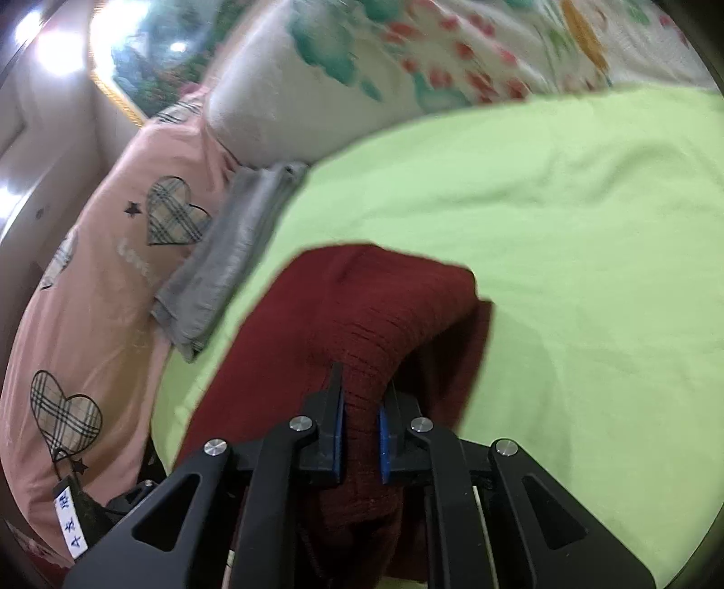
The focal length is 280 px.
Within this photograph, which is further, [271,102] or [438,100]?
[271,102]

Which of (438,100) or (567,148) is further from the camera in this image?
(438,100)

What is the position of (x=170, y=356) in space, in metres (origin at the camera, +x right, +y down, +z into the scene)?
(-0.467, 0.141, 0.563)

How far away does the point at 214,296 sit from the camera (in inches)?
19.52

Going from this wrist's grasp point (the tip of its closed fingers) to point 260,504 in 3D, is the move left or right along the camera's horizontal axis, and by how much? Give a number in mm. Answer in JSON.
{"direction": "left", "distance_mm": 24}

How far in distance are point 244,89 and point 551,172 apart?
60.6 cm

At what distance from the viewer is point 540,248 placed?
7.93 inches

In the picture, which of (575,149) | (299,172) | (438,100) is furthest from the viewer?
(299,172)

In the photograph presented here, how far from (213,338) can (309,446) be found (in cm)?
47.9

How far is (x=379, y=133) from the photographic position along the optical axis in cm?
45.9

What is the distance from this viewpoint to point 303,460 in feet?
0.23

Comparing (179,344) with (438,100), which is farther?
(179,344)

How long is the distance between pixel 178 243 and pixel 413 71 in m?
0.66

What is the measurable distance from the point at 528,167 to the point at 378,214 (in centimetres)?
19.7

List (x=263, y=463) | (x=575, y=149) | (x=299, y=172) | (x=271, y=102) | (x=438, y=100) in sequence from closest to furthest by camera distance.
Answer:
(x=263, y=463) < (x=575, y=149) < (x=438, y=100) < (x=271, y=102) < (x=299, y=172)

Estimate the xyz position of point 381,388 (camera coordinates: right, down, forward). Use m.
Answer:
(0.008, 0.034, 0.104)

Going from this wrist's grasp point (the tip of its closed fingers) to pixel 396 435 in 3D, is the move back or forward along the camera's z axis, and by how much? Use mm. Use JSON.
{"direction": "back", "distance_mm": 50}

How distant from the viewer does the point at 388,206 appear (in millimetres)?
351

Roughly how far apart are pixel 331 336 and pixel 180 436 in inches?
16.20

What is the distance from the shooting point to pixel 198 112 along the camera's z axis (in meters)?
0.58

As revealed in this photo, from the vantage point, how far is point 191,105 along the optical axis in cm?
58.8

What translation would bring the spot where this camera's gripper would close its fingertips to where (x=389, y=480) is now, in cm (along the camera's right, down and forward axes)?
(0.7, 1.7, -5.8)

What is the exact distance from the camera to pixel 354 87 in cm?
39.0

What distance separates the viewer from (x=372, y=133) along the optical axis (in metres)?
0.47

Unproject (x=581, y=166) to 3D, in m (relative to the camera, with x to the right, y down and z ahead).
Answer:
(0.223, -0.134, 0.196)

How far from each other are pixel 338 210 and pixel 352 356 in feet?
1.15

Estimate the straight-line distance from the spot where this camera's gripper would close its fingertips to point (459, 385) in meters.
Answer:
0.08
